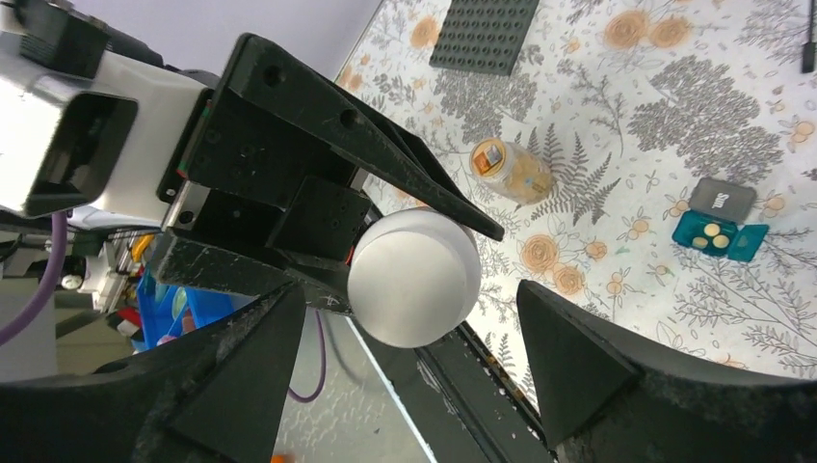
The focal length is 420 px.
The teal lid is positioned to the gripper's right.
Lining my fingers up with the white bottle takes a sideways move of 0.2 centimeters right.
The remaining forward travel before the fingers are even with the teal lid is 10.3 centimeters.
